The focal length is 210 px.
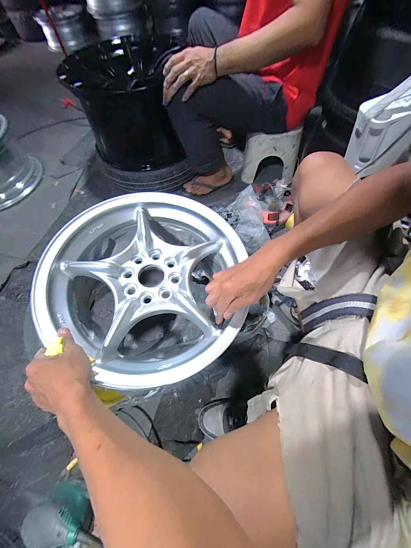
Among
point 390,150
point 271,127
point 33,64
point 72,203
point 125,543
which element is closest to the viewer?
point 125,543

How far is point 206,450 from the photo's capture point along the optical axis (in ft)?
0.85

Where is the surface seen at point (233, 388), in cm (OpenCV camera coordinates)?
(8.3, 33.8, 61.7)

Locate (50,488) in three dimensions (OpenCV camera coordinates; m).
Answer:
(-0.408, 0.563, 0.547)

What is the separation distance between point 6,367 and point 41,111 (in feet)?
4.55

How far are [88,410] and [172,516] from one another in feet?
0.44

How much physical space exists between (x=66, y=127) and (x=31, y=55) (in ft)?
1.65

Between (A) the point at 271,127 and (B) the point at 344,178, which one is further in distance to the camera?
(A) the point at 271,127

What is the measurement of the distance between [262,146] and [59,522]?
125.2 cm

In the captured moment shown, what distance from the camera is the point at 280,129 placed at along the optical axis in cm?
83.3

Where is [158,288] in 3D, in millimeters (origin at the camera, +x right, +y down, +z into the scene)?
(-96, 30, 427)

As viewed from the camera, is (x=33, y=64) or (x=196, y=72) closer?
(x=196, y=72)

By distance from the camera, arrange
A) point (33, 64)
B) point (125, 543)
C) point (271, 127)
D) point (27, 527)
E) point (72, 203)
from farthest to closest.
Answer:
point (33, 64)
point (72, 203)
point (271, 127)
point (27, 527)
point (125, 543)

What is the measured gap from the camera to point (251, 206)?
2.670ft

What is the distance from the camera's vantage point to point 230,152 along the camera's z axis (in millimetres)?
1099

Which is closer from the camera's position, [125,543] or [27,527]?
[125,543]

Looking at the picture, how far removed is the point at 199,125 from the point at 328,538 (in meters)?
0.89

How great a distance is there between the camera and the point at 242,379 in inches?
24.67

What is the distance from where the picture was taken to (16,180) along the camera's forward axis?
1028 millimetres

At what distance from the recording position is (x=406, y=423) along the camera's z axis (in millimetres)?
168

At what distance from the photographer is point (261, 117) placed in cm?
75.8

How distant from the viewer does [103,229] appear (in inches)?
19.08

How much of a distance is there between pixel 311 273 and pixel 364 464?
337 millimetres
